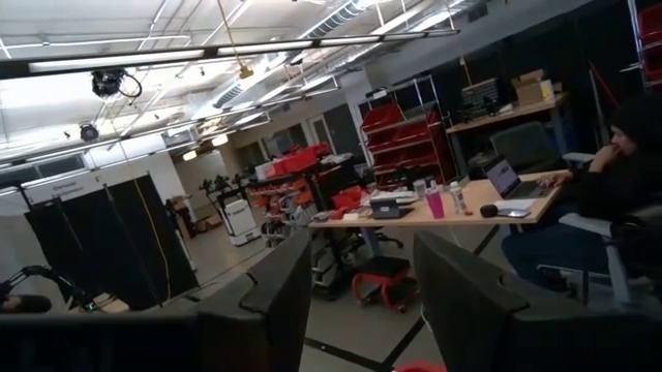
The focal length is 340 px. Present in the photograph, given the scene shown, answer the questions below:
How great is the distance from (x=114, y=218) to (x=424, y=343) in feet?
13.004

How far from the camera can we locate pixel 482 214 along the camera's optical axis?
1.751 meters

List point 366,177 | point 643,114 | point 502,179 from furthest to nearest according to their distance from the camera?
point 366,177 > point 502,179 > point 643,114

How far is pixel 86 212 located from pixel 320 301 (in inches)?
122.72

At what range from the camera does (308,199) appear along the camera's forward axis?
2990 millimetres

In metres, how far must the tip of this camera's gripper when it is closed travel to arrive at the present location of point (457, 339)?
0.041

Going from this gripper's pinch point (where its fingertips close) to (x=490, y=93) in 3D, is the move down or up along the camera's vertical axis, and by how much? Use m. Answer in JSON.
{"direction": "up", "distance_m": 1.233}

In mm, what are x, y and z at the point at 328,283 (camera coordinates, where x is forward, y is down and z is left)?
(3058, 867, 44)

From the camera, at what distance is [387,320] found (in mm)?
2462

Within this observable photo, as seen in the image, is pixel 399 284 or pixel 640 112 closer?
pixel 640 112

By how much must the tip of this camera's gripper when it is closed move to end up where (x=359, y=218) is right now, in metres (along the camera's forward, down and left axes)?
(2.385, 0.202, -0.184)

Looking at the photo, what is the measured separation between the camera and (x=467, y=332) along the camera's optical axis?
0.238 ft

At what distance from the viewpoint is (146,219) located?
4378 mm

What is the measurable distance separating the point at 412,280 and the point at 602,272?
1351 mm

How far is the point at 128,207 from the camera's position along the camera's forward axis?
428.6cm

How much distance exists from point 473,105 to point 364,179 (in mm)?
2221

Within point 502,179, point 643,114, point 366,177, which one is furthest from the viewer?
point 366,177

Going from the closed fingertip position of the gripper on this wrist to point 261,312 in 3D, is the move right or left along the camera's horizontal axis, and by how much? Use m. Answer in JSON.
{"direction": "left", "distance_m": 0.023}

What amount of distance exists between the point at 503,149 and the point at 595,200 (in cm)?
154.1

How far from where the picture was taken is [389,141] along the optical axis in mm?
5073

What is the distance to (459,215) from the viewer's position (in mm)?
1868

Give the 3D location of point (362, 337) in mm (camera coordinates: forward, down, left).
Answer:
(2371, 1057, -208)

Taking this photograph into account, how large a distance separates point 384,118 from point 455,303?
519.4cm

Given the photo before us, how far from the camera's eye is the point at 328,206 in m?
2.980

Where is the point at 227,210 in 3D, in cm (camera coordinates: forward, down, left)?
(594.5, 38.3, 188.7)

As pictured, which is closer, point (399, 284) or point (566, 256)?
point (566, 256)

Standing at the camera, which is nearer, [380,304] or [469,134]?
[380,304]
